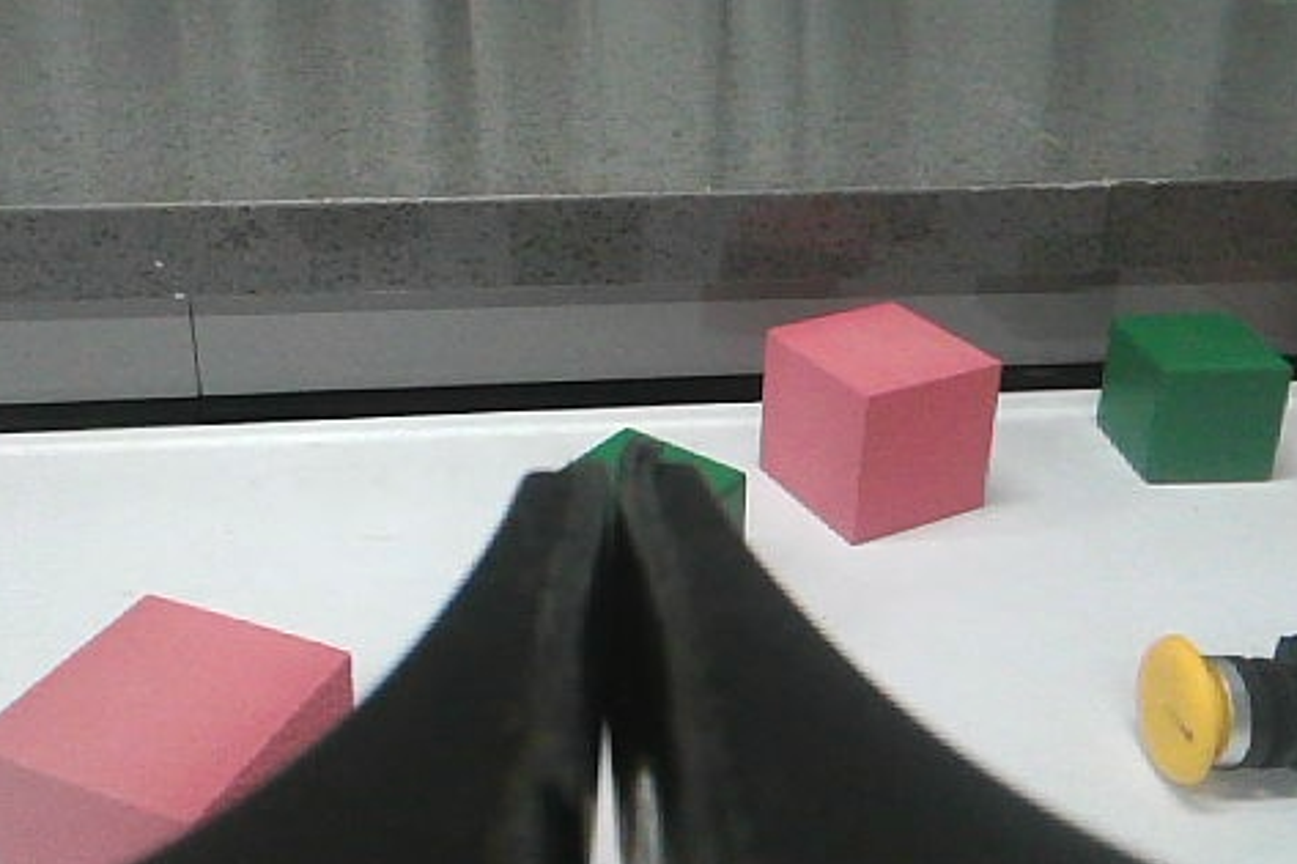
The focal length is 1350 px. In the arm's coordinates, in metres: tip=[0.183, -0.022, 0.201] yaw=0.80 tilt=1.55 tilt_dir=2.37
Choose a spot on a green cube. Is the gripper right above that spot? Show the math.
Green cube: at (1194, 393)
Going straight down, the gripper lands: below the image
Offset right in the image ~ 0.217 m
Offset up in the image ~ 0.341 m
Image right, in the arm's axes = (cos(yaw), sin(yaw)) = (cos(0.80), sin(0.80)) = (0.697, 0.717)
Image up, in the arm's axes = (-sin(yaw), cos(yaw)) = (-0.717, 0.697)
Move = offset right * image right + offset up * image up = 0.217 * (0.697, 0.717) + 0.341 * (-0.717, 0.697) = (-0.093, 0.393) m
Target = tip + move = (0.183, -0.022) + (-0.093, 0.393) = (0.090, 0.371) m
Distance to move = sqrt((-0.093)**2 + 0.393**2) = 0.404 m
Lined up (within 0.02 m)? 0.404 >= 0.02, so no
